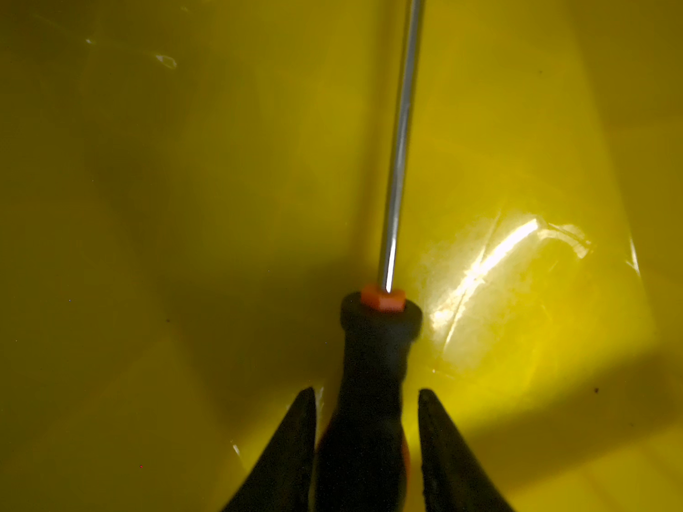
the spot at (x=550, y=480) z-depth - 11.2 centimeters
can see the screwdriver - true
